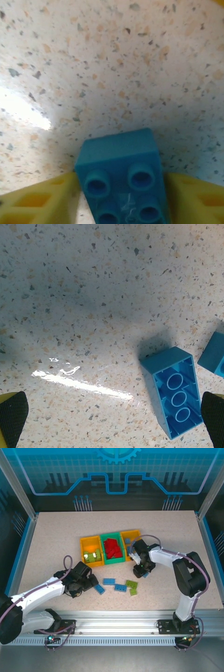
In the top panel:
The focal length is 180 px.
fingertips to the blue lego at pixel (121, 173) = 27 mm
